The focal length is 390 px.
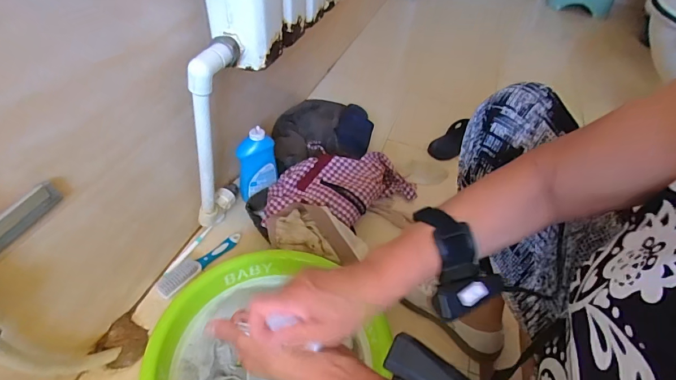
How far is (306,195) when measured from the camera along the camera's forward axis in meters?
0.831

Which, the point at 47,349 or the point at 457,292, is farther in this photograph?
the point at 47,349

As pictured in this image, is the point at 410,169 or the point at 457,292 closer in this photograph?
the point at 457,292

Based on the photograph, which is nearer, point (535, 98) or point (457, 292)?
point (457, 292)

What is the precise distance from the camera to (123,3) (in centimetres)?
50.6

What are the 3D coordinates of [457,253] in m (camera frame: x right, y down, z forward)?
(0.113, 0.060, 0.365)

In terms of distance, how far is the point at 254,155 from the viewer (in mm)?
810

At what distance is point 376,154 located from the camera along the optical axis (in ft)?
2.998

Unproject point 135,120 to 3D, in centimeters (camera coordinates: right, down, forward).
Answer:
(-29.6, -10.1, 56.7)

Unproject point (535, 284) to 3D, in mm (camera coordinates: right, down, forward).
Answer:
(237, 114, 464)

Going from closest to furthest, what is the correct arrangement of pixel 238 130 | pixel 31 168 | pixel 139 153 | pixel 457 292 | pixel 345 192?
pixel 457 292 → pixel 31 168 → pixel 139 153 → pixel 345 192 → pixel 238 130

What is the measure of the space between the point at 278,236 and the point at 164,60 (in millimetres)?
357

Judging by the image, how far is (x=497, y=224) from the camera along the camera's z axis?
376 millimetres

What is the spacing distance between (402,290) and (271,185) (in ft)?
1.872

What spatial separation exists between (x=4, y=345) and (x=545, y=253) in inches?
24.91

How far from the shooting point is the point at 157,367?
53.1 cm

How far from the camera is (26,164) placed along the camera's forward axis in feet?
1.428

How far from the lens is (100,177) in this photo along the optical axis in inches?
21.51

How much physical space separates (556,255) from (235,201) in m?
0.636

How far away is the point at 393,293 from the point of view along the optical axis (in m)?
0.348

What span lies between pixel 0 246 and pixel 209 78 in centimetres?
31.1

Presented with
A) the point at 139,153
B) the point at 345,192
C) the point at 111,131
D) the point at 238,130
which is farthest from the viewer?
the point at 238,130

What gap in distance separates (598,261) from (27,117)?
0.566m
